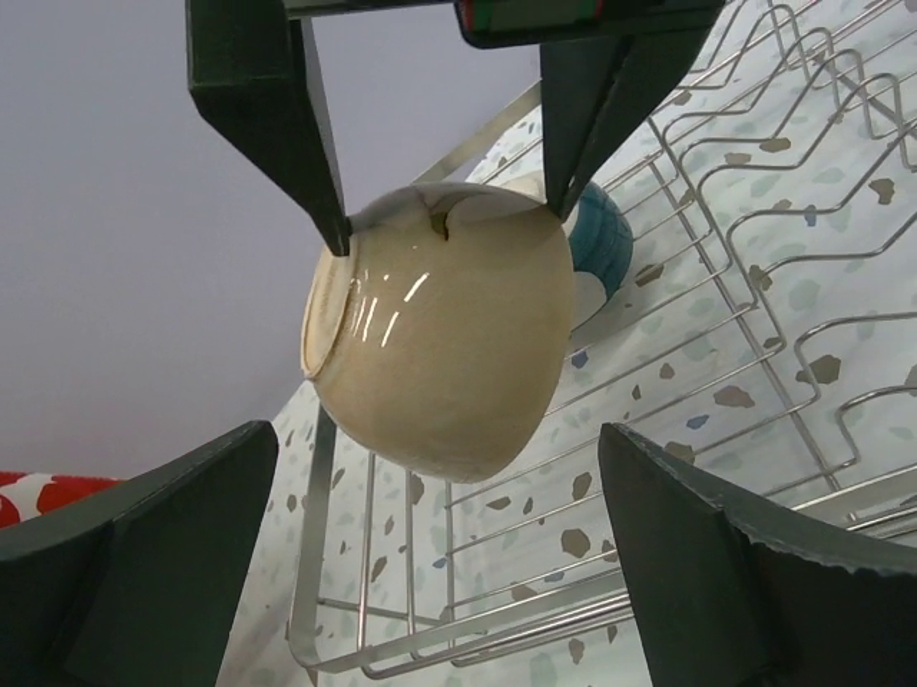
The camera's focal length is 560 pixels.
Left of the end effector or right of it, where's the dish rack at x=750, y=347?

Confirmed: right.

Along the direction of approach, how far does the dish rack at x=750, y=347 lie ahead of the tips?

Around 11.3 cm to go.

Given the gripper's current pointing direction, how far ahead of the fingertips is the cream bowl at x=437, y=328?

3.3 cm.

